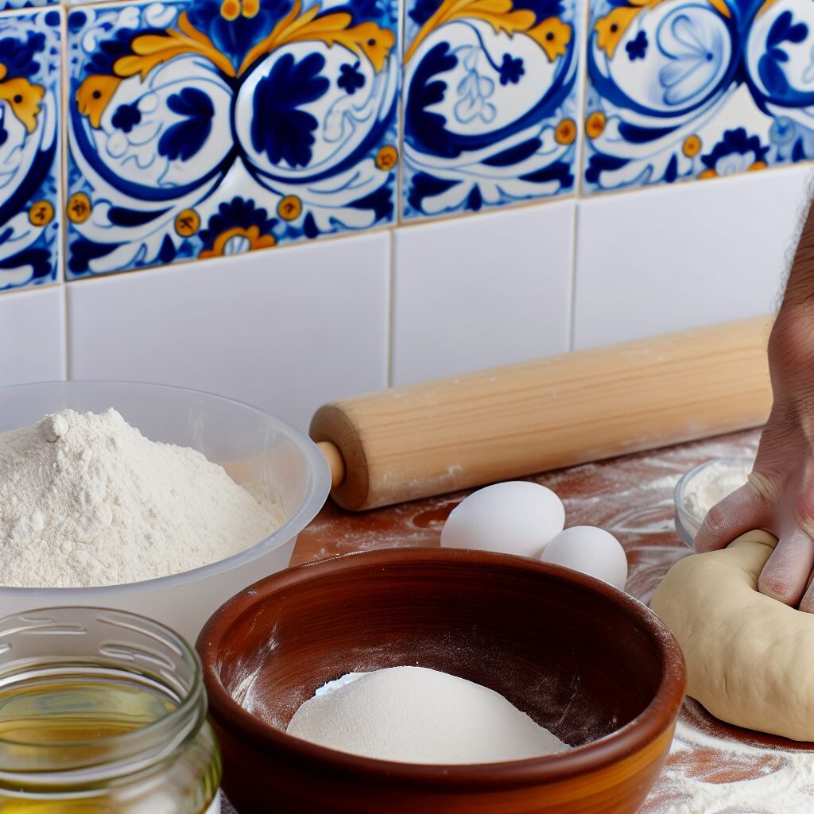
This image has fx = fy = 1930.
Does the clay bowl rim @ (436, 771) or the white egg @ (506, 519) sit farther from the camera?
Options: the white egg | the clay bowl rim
the white egg
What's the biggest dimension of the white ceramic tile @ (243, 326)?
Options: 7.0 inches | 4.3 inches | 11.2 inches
7.0 inches
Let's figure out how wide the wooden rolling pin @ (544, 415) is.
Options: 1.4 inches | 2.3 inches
2.3 inches
